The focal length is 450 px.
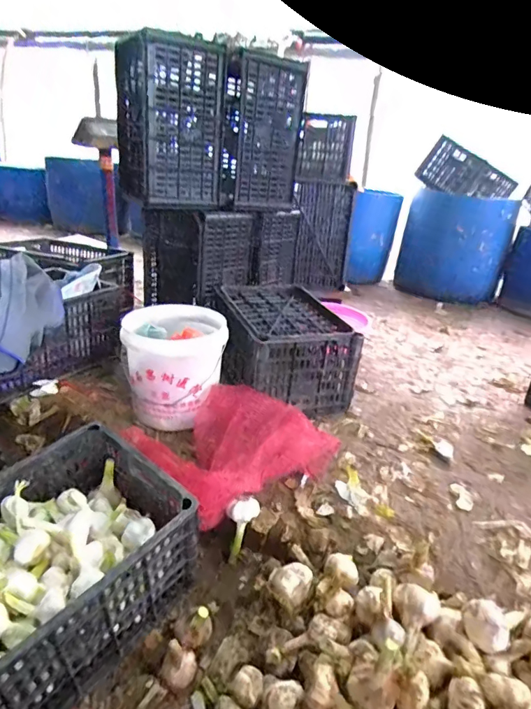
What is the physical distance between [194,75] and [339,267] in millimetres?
937

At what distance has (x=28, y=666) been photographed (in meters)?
0.583

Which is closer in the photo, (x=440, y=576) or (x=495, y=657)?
(x=495, y=657)

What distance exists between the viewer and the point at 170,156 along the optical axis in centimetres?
124.0

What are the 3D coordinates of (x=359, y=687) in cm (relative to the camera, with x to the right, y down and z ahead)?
(12.7, 45.1, 61.1)

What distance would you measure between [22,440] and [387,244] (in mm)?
2065

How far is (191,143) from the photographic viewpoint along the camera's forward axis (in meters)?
1.253

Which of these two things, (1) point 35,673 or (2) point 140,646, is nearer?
(1) point 35,673

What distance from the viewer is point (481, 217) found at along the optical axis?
2.084 metres

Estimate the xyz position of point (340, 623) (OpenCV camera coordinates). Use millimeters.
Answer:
(122, 435, 729)

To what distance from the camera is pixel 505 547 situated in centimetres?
86.0

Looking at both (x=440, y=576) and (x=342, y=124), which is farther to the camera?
(x=342, y=124)

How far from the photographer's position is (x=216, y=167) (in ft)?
4.324

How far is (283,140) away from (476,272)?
129.7cm

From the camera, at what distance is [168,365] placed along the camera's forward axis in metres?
1.022

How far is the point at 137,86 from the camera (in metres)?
1.186

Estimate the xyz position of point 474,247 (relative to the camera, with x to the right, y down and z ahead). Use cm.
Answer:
(99.6, -50.7, 214.6)

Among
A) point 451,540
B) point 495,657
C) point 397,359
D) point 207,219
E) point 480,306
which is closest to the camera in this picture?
point 495,657

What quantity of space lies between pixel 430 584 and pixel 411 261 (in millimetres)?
1946

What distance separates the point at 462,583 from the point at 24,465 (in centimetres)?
80.1

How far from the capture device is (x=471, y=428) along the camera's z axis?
48.14 inches

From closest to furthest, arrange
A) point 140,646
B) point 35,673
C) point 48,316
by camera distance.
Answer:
point 35,673 → point 140,646 → point 48,316

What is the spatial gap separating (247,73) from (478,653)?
1442mm
